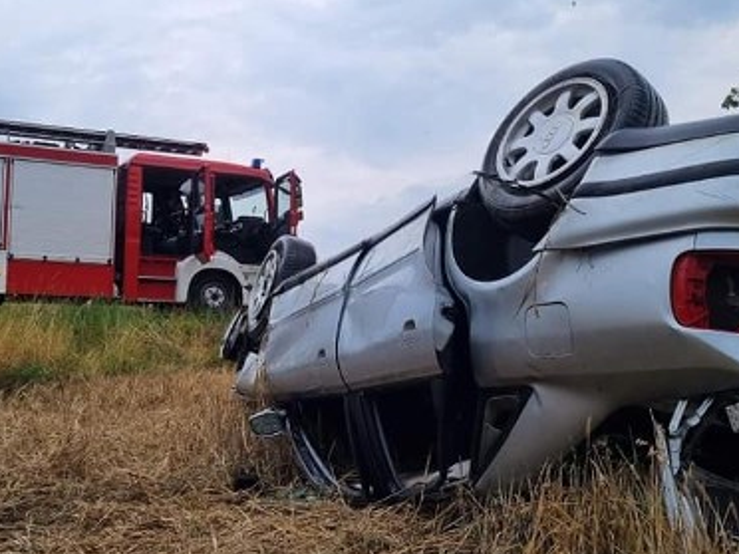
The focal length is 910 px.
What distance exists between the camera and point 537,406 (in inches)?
97.7

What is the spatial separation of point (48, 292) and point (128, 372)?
6.48 meters

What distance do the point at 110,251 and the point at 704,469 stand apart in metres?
13.4

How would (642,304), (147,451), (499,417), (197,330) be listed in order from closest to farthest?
1. (642,304)
2. (499,417)
3. (147,451)
4. (197,330)

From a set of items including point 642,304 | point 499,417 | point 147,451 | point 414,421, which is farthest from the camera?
point 147,451

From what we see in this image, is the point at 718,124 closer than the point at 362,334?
Yes

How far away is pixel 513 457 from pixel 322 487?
1.14 metres

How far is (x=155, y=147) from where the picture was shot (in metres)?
15.8

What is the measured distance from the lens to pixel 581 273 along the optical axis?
7.58ft

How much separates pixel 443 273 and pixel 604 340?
0.79 meters

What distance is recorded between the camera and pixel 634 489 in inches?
92.3

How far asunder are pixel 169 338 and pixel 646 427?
796cm

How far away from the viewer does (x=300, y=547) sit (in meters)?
2.71

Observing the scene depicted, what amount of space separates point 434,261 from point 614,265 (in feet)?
2.71

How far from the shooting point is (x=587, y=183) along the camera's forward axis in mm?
2349

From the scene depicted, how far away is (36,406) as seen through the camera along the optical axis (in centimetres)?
626

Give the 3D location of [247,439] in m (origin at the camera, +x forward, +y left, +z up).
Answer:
(4.22, 0.57, -0.76)

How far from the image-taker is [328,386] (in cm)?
348

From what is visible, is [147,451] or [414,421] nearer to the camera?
[414,421]

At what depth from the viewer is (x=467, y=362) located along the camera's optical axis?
2.76 meters

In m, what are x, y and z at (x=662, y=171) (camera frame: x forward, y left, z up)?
(2.16, -0.69, 0.25)

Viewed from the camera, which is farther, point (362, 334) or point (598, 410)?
point (362, 334)

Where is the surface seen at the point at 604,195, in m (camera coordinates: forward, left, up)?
(2.28, -0.59, 0.20)
